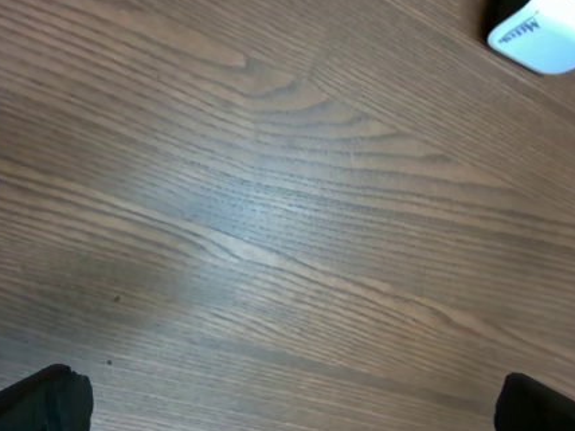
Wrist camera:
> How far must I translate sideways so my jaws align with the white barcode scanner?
20.6 centimetres right
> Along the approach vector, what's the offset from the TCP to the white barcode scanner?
29.8 centimetres
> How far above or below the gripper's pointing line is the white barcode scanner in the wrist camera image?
6.9 centimetres up
